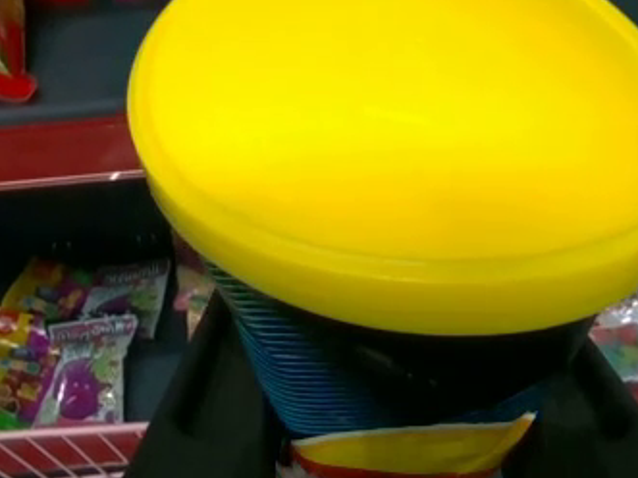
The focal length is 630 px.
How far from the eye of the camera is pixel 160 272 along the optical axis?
2.742 feet

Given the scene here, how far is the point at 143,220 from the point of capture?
85.3 cm

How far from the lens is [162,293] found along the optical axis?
0.811 m

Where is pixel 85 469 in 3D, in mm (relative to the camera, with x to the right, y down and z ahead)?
(-189, 189, 504)

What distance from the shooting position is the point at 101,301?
81.2 cm

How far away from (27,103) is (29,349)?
447 mm

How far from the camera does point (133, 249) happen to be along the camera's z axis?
34.61 inches

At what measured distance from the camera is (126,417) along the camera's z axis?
70.1 cm

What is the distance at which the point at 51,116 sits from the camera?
0.399m

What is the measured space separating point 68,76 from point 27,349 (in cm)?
45.0

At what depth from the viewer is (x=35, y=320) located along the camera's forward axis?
797 mm

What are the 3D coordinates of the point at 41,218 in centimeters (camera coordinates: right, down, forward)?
(-36.7, -2.5, 84.4)

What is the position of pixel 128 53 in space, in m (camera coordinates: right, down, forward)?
(-0.133, -0.130, 0.450)

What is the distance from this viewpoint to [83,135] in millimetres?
398
